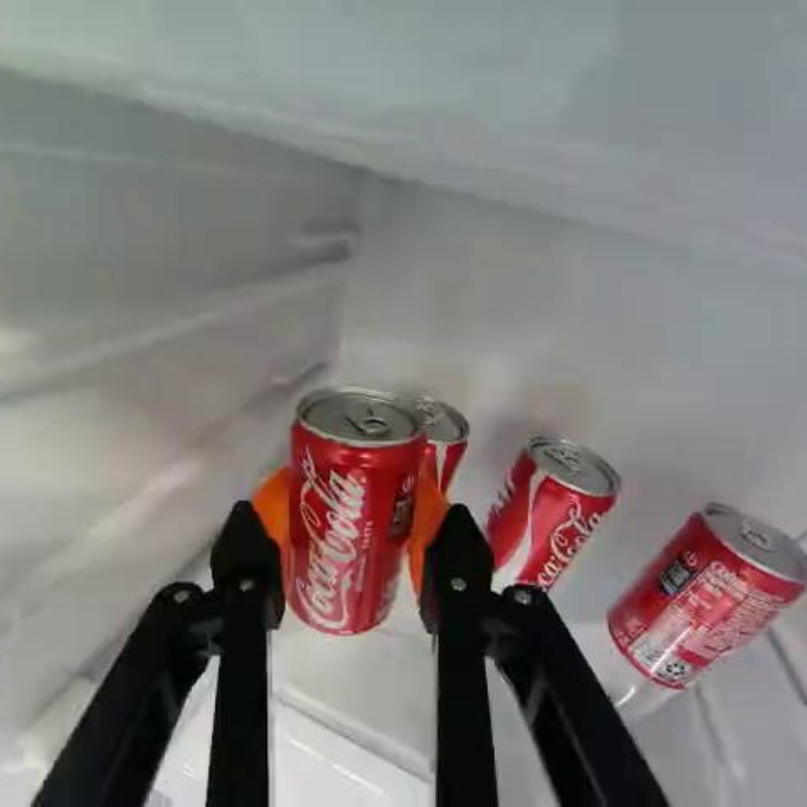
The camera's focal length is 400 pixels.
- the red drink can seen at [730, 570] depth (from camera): 7.8 inches
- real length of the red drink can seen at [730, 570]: 4.3 inches
